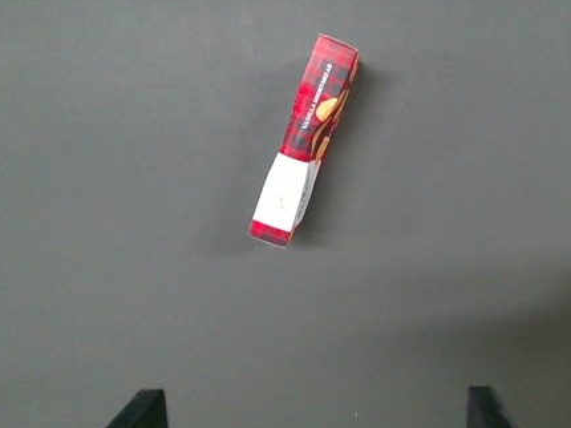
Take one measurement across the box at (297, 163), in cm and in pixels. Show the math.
Physical size ≈ 20.7 cm
Edges: (269, 242), (341, 42)
Size in the image = √((341 − 269)² + (242 − 42)²) = 213 px
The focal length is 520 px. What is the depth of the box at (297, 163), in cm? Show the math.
Depth = focal length × physical size / size in the image = 520 × 20.7 / 213 = 50.5 cm
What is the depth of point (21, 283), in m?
0.64
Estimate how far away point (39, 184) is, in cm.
61.2
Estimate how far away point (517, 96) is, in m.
0.59
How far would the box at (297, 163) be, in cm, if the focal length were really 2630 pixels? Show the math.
Depth = focal length × physical size / size in the image = 2630 × 20.7 / 213 = 255.6 cm
